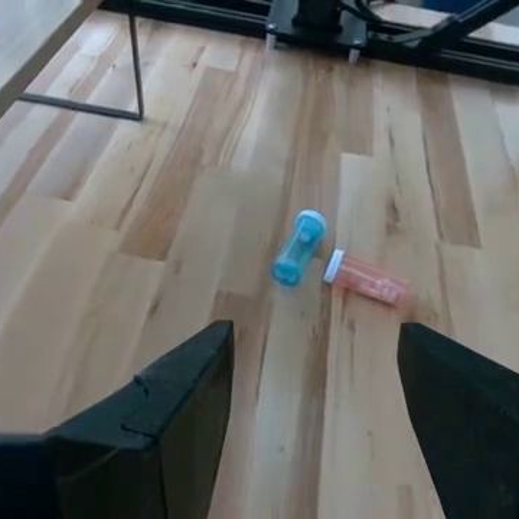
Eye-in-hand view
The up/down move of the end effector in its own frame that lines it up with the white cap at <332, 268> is 71 mm down.
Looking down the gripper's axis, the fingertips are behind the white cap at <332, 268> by 239 mm.
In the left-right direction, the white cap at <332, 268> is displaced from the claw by 27 mm right.
